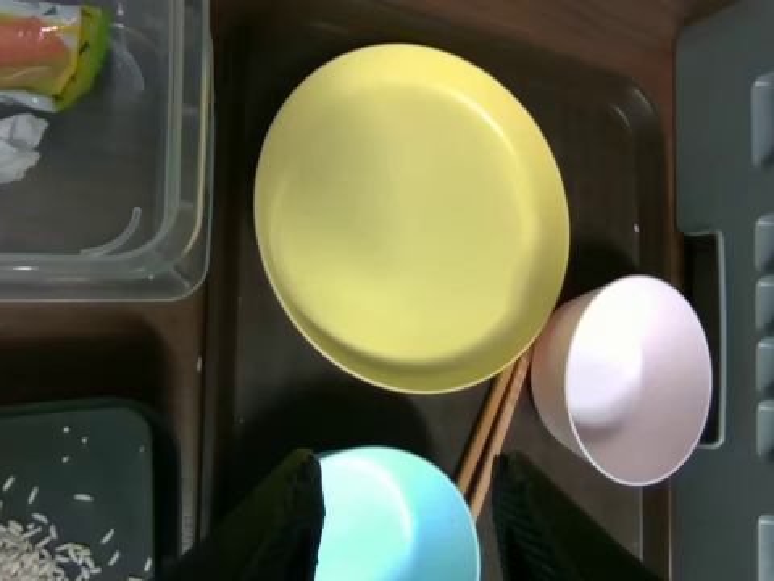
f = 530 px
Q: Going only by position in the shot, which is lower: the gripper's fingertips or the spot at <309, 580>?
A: the spot at <309, 580>
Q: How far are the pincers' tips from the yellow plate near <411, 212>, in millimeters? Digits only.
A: 211
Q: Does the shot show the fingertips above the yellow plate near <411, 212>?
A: no
